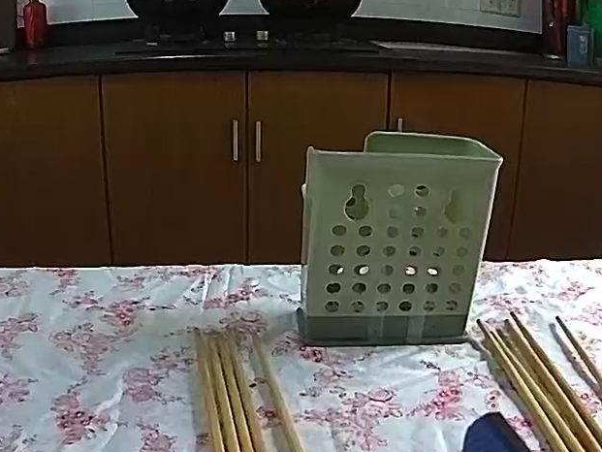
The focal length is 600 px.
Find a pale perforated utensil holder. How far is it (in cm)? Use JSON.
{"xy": [397, 214], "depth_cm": 38.4}
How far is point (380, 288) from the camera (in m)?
0.410
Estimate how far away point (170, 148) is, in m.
1.542
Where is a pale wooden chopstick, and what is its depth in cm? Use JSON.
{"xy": [258, 441], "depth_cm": 32.2}
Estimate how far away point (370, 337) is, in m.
0.422
